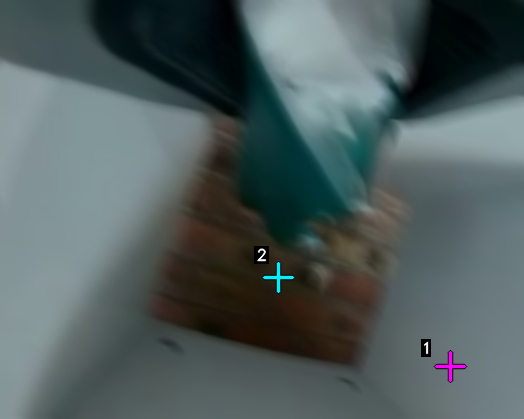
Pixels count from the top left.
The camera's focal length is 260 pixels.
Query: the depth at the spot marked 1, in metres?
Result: 0.15 m or so.
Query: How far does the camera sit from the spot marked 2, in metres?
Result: Its depth is about 0.39 m.
